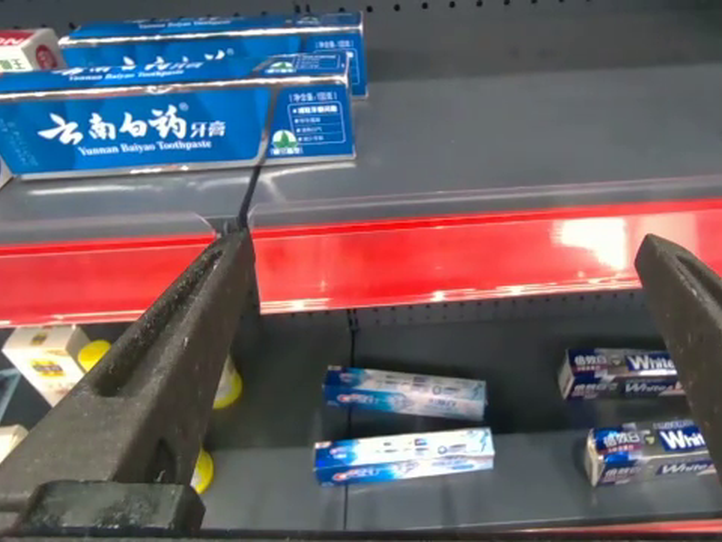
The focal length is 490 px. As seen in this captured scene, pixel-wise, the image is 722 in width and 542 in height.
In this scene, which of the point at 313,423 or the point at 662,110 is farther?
the point at 313,423

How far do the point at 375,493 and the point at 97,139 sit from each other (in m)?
0.46

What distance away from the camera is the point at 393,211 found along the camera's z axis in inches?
8.94

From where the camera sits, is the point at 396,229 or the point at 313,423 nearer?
the point at 396,229

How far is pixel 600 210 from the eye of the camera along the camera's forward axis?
8.61 inches

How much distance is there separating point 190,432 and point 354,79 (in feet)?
0.88

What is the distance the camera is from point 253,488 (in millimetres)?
577

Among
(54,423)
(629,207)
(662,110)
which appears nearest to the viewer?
(54,423)

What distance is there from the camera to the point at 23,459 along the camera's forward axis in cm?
7.3

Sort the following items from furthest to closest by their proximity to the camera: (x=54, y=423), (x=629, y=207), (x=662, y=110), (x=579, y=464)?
(x=579, y=464) → (x=662, y=110) → (x=629, y=207) → (x=54, y=423)

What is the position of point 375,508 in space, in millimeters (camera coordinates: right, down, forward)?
(17, 262, 540)

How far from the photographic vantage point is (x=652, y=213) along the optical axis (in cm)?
21.7

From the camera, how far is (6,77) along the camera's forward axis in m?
0.27

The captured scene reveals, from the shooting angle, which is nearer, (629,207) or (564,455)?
(629,207)

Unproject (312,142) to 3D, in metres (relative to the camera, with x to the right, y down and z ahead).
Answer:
(-0.025, -0.067, 0.259)

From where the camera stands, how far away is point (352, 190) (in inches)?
9.51

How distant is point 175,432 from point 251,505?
21.20 inches

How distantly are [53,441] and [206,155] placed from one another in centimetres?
21.2

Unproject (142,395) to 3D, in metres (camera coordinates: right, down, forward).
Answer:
(-0.035, 0.020, 0.083)

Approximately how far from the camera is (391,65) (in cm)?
36.8

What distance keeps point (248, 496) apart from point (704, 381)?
56.8cm

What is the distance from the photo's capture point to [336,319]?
0.72m

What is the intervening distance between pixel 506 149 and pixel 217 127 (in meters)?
0.15
